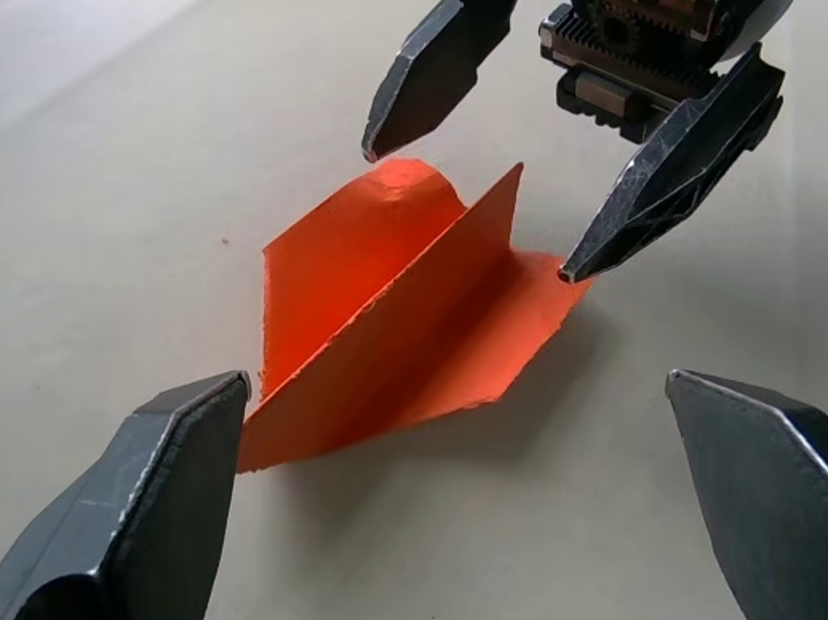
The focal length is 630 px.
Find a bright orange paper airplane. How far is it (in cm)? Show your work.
Position in the image: (406, 313)
Opposite edges: (353, 183), (426, 420)
Span in pixels = √((426 - 353)² + (420 - 183)²) = 248 px
Physical span ≈ 7.4 cm
Distance = focal length · physical span / span in pixels = 630 · 7.4 / 248 = 18.8 cm
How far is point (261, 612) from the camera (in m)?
0.147
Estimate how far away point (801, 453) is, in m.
0.070
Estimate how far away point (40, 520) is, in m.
0.062
